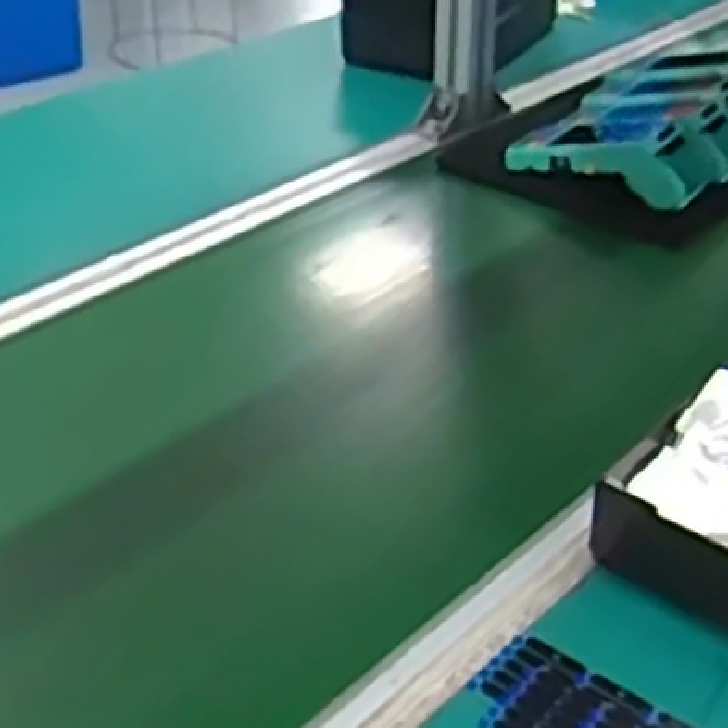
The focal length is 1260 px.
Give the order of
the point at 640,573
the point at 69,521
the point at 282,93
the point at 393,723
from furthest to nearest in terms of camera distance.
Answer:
the point at 282,93 > the point at 69,521 > the point at 640,573 > the point at 393,723

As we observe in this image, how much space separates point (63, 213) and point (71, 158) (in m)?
0.063

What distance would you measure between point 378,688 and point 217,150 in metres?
0.981

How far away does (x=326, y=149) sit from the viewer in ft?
4.809

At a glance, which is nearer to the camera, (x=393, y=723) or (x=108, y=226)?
(x=393, y=723)

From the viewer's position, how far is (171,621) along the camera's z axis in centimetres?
86.6

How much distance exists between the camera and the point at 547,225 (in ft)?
3.488

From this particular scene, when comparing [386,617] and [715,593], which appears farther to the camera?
[386,617]

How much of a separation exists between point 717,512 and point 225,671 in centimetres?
36.8

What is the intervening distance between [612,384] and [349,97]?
0.548m

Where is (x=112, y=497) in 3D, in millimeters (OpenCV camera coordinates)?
(-165, 89, 855)

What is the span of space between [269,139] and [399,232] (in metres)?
0.460

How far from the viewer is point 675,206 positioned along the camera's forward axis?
1062 millimetres

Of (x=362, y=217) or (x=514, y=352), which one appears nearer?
(x=514, y=352)

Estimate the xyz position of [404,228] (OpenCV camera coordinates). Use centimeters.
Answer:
(3.6, -11.5, 108.1)

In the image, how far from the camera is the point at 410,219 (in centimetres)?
109.9

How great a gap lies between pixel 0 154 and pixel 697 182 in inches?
30.87

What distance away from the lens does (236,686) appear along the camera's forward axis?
0.869m

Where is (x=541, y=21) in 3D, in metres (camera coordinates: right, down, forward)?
(0.210, -0.404, 1.490)

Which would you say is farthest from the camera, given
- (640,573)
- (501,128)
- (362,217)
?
(501,128)

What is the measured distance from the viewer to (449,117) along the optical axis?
1192 millimetres

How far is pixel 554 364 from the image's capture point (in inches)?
35.08

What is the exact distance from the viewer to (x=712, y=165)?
42.83 inches
